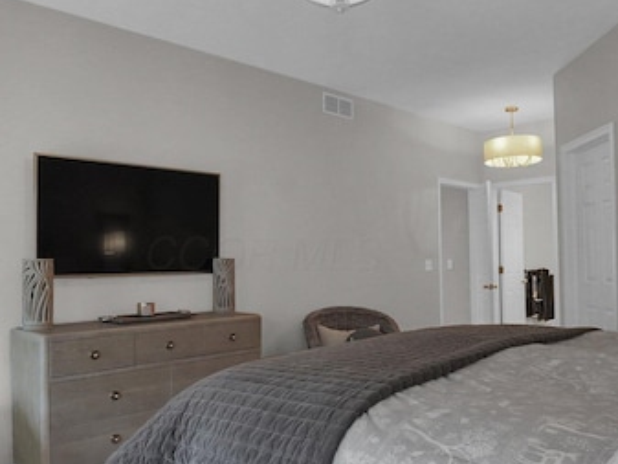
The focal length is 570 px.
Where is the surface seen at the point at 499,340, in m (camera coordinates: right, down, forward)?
(0.65, 0.38, 2.00)

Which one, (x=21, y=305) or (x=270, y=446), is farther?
(x=21, y=305)

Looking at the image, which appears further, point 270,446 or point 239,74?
point 239,74

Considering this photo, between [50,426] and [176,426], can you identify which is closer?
[176,426]

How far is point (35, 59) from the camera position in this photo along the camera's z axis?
10.1 feet

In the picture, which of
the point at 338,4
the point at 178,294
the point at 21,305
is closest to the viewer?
the point at 338,4

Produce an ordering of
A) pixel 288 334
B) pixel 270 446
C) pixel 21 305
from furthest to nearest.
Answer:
pixel 288 334 > pixel 21 305 > pixel 270 446

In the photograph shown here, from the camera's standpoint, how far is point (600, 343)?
2.16 metres

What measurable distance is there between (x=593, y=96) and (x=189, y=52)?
2.74 metres

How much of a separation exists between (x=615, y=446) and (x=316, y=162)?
3.79 meters

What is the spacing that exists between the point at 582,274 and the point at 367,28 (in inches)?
93.7

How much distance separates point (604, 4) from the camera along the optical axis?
3.42m

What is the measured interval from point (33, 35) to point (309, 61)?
185 centimetres

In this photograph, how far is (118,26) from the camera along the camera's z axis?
3406 millimetres

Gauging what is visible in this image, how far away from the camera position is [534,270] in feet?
25.1

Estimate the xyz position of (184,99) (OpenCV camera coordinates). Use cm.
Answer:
(-84, -87, 375)

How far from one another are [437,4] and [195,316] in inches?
90.5

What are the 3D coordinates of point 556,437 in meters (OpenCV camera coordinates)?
(0.45, 0.38, 1.06)

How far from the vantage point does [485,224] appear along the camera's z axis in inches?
256

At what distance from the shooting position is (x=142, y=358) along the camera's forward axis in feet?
9.66

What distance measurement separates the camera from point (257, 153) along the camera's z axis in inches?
165

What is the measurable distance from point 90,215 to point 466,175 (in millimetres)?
4365

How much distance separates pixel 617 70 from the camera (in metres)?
3.72
